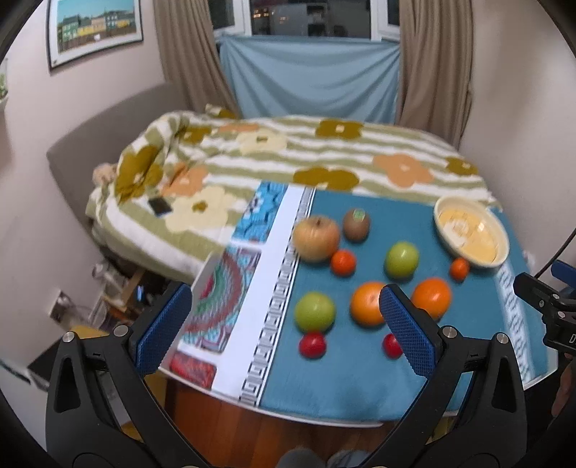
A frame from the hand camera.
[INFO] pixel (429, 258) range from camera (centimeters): 33
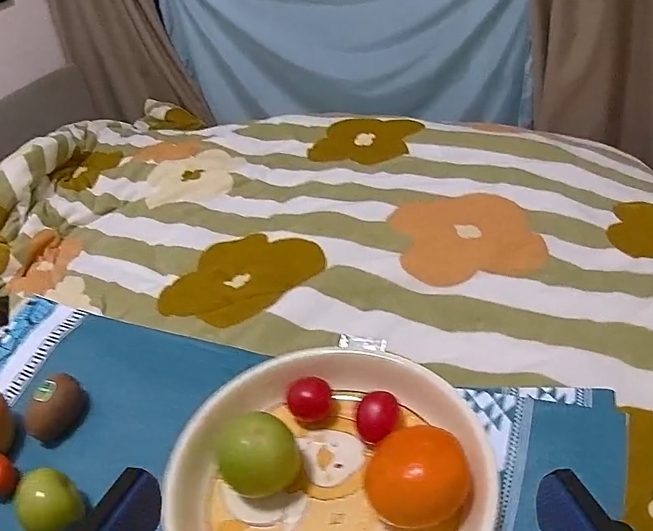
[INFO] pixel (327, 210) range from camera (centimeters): 88
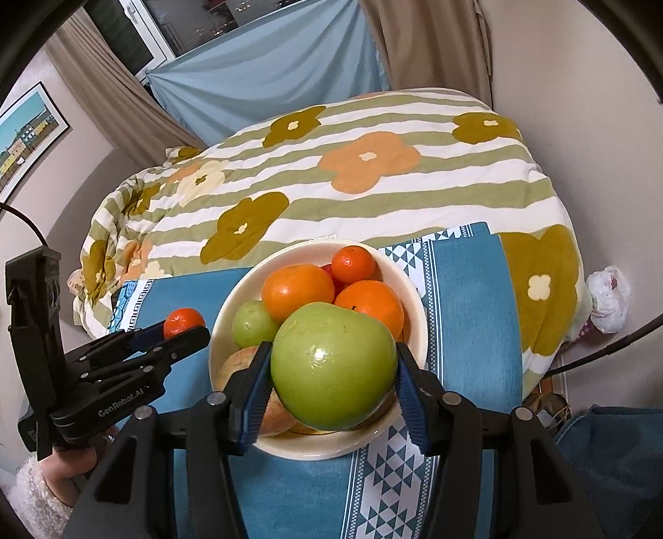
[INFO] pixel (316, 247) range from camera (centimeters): 26
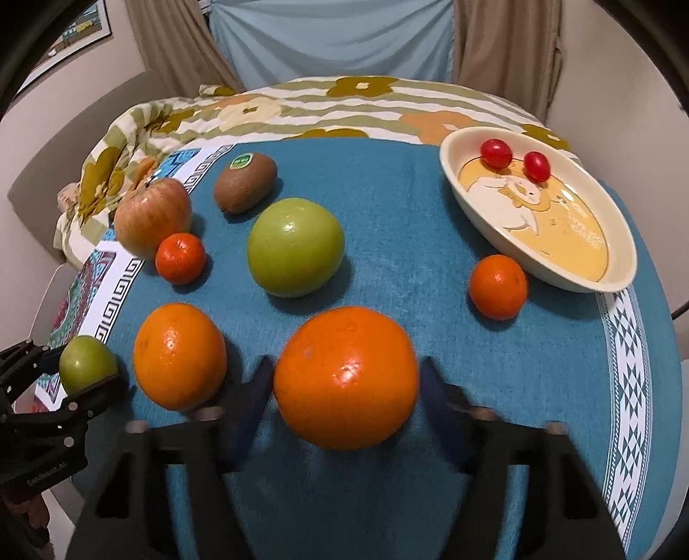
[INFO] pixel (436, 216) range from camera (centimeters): 19
